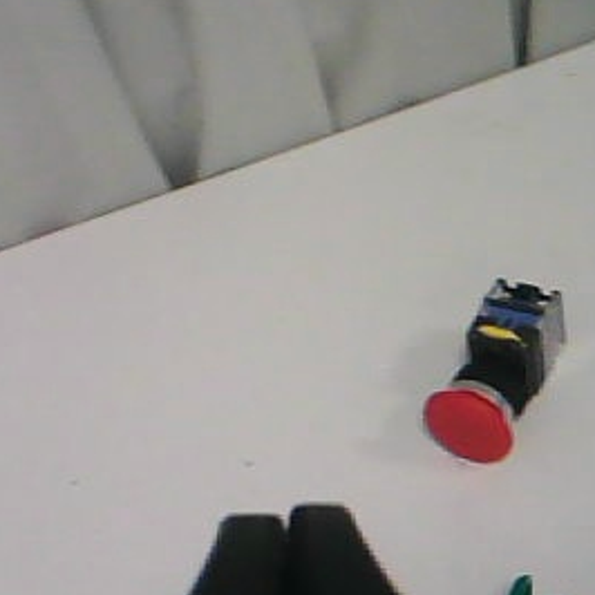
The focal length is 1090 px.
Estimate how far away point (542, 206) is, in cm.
57.1
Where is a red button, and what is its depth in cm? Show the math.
Position in the image: (470, 423)
Opposite edges: (429, 402), (511, 443)
Size in the image = √((511 − 429)² + (443 − 402)²) = 92 px
Real size ≈ 3.6 cm
Distance = focal length × real size / size in the image = 1090 × 3.6 / 92 = 42.7 cm
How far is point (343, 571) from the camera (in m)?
0.10
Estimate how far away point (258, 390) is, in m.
0.51
